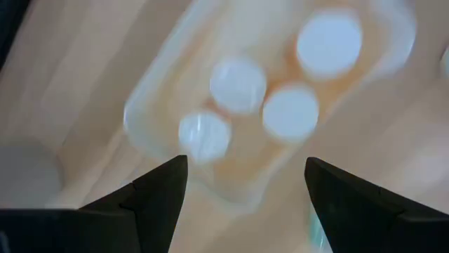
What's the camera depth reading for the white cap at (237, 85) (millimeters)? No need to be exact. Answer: roughly 175 mm
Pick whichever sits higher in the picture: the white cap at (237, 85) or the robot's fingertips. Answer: the white cap at (237, 85)
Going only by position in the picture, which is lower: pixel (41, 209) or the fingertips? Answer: pixel (41, 209)
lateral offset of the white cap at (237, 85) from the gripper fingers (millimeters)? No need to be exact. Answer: left 2 mm
